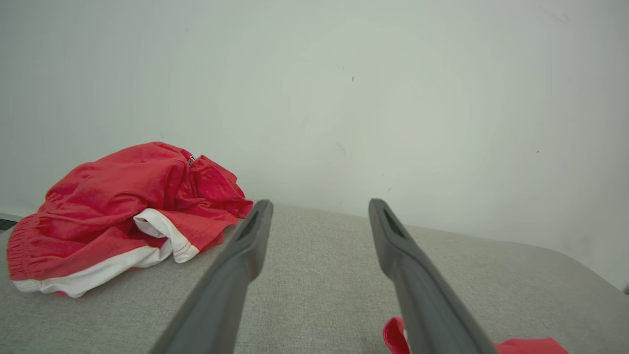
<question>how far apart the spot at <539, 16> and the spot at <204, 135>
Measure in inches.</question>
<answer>32.7 inches</answer>
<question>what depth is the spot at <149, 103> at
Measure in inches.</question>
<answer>20.8 inches</answer>
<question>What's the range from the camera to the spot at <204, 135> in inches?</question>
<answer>22.2 inches</answer>
